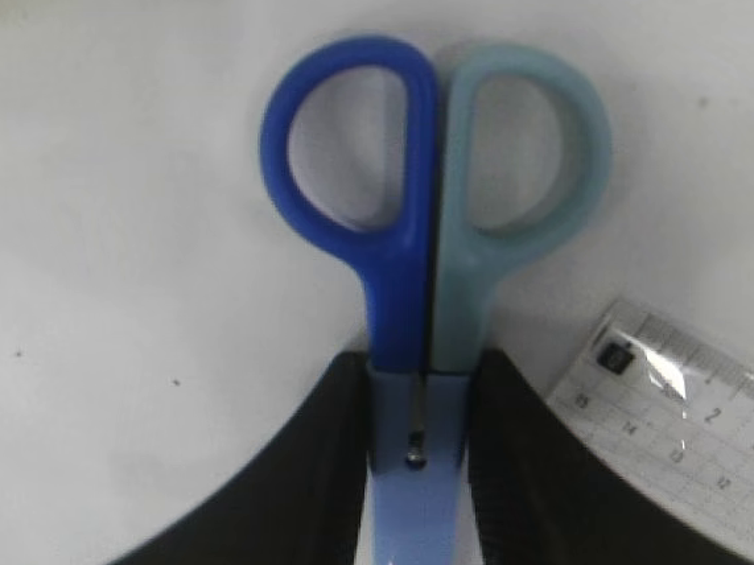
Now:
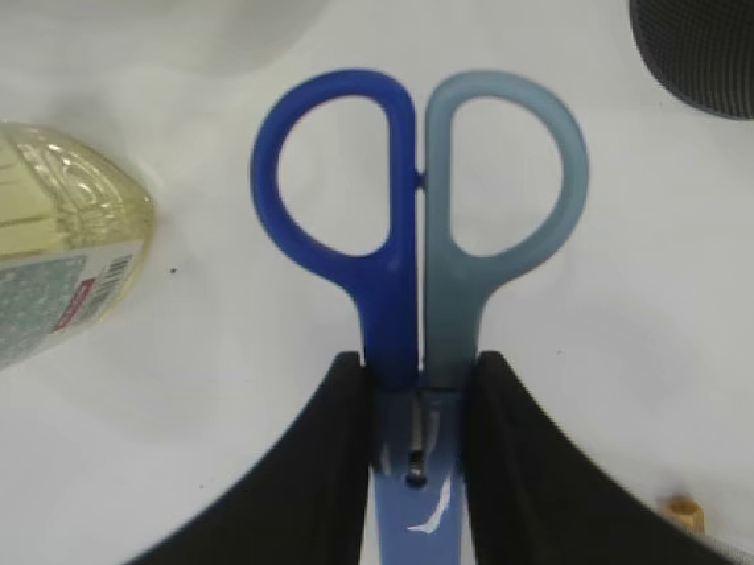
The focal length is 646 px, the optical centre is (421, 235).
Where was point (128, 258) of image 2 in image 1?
out of view
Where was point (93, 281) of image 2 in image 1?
out of view
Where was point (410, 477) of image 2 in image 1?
moved
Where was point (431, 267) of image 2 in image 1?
moved
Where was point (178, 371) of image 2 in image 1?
[143, 162]
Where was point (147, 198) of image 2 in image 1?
out of view
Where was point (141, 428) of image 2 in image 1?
[71, 261]
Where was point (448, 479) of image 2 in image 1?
moved
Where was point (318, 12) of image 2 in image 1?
out of view
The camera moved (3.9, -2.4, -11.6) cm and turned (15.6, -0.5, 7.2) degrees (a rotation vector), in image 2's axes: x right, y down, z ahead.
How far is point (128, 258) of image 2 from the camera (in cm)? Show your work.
Match in image 1: out of view, so can't triangulate
Estimated depth ≈ 20.0 cm
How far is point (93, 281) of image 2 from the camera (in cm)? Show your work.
Match in image 1: out of view, so can't triangulate
Estimated depth ≈ 18.3 cm
